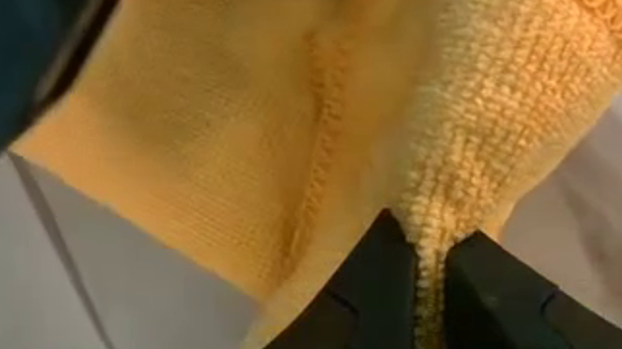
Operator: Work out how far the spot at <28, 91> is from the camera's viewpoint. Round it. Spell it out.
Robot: Ten centimetres
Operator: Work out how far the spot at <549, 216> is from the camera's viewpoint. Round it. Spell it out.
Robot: Fifteen centimetres
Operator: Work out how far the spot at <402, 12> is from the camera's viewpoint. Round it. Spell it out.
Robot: Thirteen centimetres
